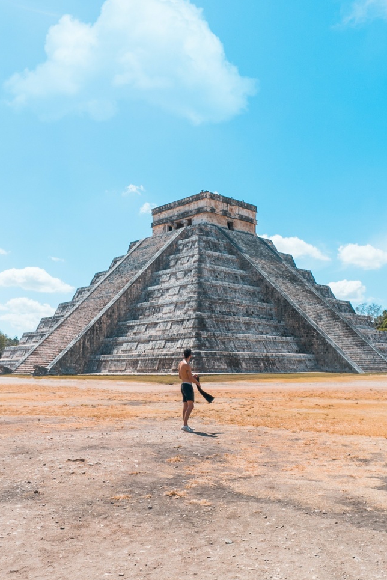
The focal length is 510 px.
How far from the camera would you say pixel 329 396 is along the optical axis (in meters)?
15.1

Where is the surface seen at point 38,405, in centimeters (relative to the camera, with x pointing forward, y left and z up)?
(1316, 396, -294)

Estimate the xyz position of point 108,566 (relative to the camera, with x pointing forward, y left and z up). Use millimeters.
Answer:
(3555, 584, -1900)

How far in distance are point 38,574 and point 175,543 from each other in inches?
40.5

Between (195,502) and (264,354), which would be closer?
(195,502)

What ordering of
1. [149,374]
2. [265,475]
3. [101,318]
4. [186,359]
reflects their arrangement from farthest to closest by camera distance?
[101,318], [149,374], [186,359], [265,475]

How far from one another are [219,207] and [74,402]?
92.2ft

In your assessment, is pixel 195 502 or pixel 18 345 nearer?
pixel 195 502

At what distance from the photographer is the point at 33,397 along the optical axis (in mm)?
15465

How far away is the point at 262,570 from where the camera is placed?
3.47m

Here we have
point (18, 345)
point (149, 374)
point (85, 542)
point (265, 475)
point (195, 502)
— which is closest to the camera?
point (85, 542)

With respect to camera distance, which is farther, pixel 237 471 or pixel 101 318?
pixel 101 318

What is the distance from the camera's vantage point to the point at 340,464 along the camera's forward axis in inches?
250

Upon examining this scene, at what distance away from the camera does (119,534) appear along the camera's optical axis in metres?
4.14

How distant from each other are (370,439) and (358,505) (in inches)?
136

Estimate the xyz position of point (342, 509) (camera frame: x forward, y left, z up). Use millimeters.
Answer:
(4641, -1349, -1987)

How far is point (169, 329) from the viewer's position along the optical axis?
89.9 ft

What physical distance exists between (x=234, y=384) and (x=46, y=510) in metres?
15.5

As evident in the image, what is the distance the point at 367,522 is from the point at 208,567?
1.59 meters

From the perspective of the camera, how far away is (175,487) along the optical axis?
541 centimetres

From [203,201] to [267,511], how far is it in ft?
116

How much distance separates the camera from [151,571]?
3477 mm

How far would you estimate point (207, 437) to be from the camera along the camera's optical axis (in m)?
8.16
